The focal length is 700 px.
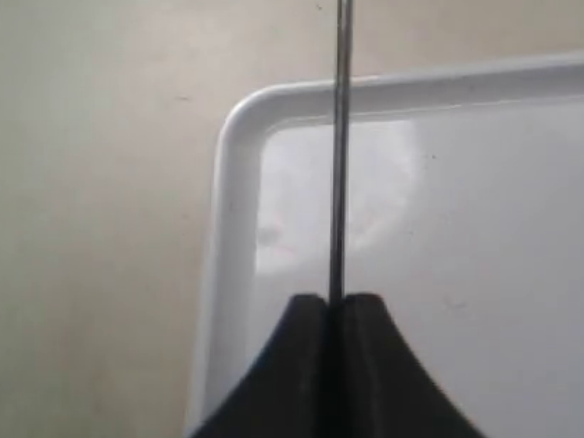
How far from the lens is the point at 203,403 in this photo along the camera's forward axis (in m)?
0.280

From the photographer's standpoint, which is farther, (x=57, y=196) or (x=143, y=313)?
(x=57, y=196)

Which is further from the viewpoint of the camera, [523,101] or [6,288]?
[6,288]

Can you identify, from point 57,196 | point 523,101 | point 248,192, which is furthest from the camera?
point 57,196

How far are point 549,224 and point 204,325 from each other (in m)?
0.143

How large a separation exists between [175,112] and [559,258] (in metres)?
0.189

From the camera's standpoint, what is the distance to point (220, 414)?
0.083 m

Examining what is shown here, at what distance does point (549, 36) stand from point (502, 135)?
54mm

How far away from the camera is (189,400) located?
0.283 metres

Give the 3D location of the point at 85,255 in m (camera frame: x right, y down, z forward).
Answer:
(-0.093, 0.016, 0.327)

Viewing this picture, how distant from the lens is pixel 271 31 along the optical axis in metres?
0.342

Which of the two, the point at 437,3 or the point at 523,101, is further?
the point at 437,3

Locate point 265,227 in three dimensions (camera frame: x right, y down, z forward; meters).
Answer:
(-0.011, 0.004, 0.305)

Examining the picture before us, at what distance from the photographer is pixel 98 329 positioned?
0.312m

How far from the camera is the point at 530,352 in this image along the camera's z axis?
0.836 feet

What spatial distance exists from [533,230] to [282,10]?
0.166 m

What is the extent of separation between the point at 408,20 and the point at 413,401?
0.267 metres

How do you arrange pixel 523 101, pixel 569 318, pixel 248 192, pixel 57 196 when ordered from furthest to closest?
pixel 57 196 → pixel 248 192 → pixel 523 101 → pixel 569 318

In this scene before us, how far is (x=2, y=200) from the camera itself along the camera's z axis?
0.352 meters

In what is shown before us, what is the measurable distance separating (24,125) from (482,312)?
24.6cm

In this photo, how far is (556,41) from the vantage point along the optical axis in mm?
295

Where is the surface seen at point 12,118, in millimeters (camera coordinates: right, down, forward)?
(-144, -52, 370)

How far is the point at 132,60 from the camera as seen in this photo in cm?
36.1
